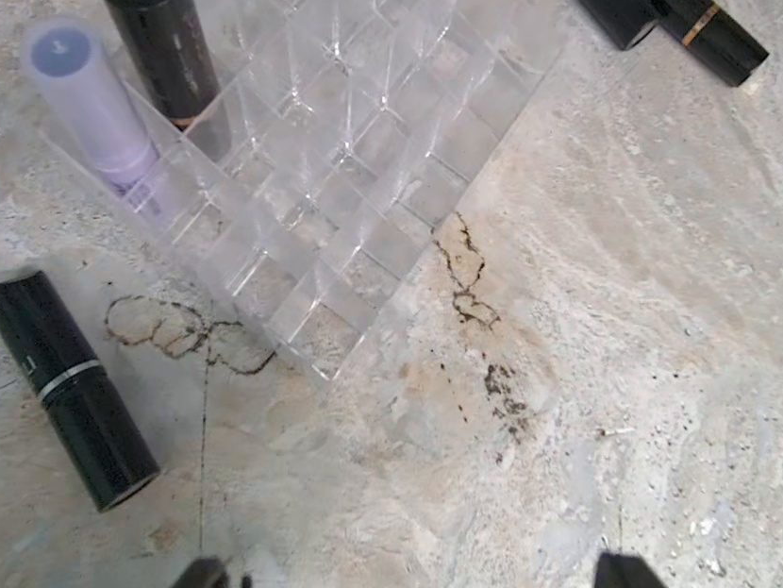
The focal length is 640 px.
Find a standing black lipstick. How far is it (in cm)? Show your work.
Pixel: (159, 34)
Edges: (137, 65), (202, 35)
Apparent span = sqrt((202 - 137)^2 + (65 - 35)^2) = 72 px
Real span: about 1.8 cm
Distance from the camera = focal length * real span / apparent span = 640 * 1.8 / 72 = 16.0 cm
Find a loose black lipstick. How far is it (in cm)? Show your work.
Pixel: (72, 379)
Edges: (11, 280), (132, 494)
Apparent span = sqrt((132 - 11)^2 + (494 - 280)^2) = 246 px
Real span: about 7.6 cm
Distance from the camera = focal length * real span / apparent span = 640 * 7.6 / 246 = 19.8 cm
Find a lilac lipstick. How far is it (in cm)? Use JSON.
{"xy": [93, 113], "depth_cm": 15.3}
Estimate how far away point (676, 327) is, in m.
0.252
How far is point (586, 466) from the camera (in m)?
0.230
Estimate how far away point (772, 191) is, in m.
0.277
